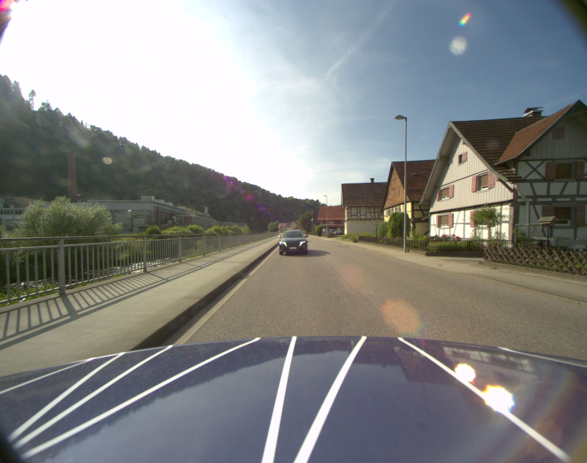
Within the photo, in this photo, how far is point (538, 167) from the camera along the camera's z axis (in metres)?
11.5

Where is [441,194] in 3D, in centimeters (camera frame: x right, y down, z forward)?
(1325, -350, 1864)

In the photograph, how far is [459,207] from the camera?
53.0 feet

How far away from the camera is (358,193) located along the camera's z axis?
38.7 m

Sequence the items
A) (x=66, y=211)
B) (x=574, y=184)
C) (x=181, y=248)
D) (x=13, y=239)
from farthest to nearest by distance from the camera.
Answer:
(x=66, y=211), (x=13, y=239), (x=574, y=184), (x=181, y=248)

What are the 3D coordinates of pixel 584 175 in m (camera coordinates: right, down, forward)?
(15.88, -3.17, 11.28)

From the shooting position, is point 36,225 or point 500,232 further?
point 36,225

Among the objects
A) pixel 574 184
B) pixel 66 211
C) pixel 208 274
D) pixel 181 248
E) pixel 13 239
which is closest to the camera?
pixel 208 274

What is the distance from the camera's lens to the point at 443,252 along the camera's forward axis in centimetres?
1058

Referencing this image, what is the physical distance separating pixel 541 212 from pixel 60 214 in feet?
167

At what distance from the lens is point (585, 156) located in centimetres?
1124

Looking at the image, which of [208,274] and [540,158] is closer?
[208,274]

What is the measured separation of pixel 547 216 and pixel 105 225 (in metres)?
52.6

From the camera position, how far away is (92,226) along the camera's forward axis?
104 feet

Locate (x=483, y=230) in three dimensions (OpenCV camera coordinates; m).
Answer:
(12.60, -0.24, 13.75)

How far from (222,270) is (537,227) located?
55.5ft

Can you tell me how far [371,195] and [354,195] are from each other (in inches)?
119

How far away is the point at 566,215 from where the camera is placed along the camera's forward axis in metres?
11.5

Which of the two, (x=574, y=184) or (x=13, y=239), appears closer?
(x=574, y=184)

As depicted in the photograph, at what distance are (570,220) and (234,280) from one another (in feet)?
59.3

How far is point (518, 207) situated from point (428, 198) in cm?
880

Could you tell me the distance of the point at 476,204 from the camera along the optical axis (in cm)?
1434

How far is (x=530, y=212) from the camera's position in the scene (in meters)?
11.6
